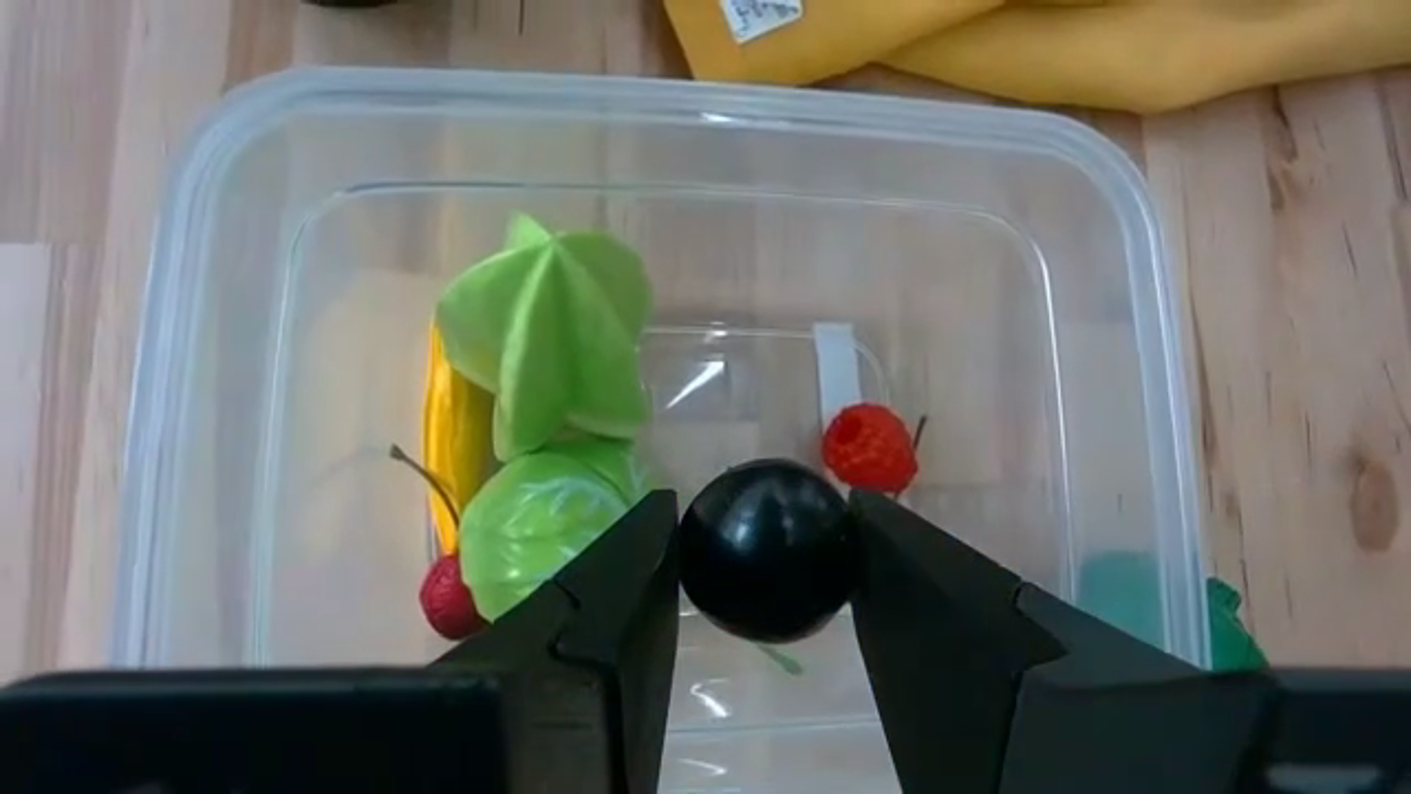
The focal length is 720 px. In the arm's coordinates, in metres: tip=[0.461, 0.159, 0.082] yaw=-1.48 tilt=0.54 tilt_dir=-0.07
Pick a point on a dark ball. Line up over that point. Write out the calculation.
Dark ball: pixel (766, 528)
Spot straight below the gripper: (776, 529)
Error right in the picture ≈ -0.005 m
Error up in the picture ≈ -0.001 m
Picture right, in the arm's axes = (cos(yaw), sin(yaw)) = (cos(-1.48), sin(-1.48)) = (0.091, -0.996)
Picture up, in the arm's axes = (-sin(yaw), cos(yaw)) = (0.996, 0.091)
Move = error right * picture right + error up * picture up = -0.005 * (0.091, -0.996) + (-0.001) * (0.996, 0.091) = (-0.001, 0.005) m
New position = tip + move = (0.461, 0.159) + (-0.001, 0.005) = (0.460, 0.164) m
Distance to move = sqrt((-0.001)^2 + 0.005^2) = 0.005 m
Lined up to begin with (within 0.02 m)? 0.005 < 0.02, so yes
